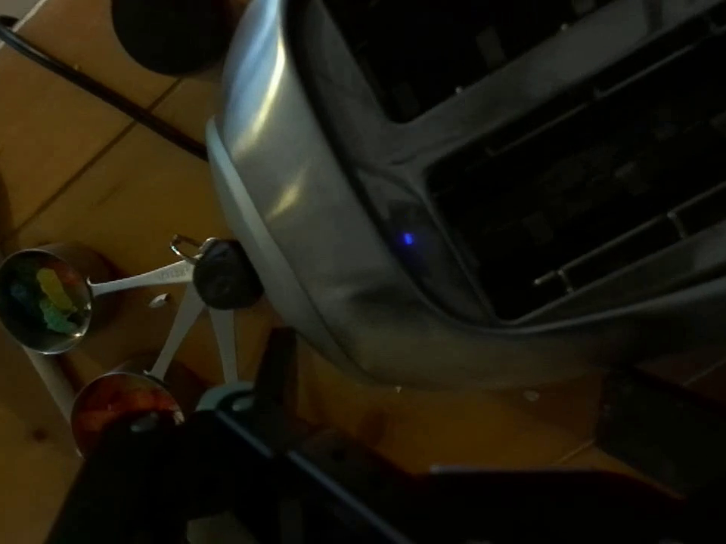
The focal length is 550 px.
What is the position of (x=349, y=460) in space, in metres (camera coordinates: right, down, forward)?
(-0.002, 0.031, 0.090)

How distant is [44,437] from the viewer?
361 millimetres

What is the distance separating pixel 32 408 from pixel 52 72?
21.2 cm

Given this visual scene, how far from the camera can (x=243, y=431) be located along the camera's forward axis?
106 millimetres

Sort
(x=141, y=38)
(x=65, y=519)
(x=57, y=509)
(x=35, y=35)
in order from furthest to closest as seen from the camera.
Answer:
(x=57, y=509) → (x=35, y=35) → (x=141, y=38) → (x=65, y=519)

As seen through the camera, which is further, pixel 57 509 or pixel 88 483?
pixel 57 509

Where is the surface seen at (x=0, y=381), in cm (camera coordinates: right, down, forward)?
(-23.6, 7.2, 35.4)

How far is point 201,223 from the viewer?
0.32 meters

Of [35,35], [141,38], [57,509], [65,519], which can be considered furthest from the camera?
[57,509]

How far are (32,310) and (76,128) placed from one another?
11.0 cm

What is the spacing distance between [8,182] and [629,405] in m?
0.34

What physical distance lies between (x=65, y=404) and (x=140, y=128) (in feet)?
0.59

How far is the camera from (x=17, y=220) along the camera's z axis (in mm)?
329

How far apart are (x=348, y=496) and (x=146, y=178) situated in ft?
0.92

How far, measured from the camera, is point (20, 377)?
352 mm

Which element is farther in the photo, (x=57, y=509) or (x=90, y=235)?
(x=57, y=509)

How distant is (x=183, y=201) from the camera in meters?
0.32

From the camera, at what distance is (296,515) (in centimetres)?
9.6

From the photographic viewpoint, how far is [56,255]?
302 millimetres

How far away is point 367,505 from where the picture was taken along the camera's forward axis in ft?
0.26

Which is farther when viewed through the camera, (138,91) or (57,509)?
(57,509)

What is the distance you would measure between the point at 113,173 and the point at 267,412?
256mm

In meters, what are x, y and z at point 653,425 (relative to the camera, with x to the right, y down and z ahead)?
(0.070, 0.037, 0.136)
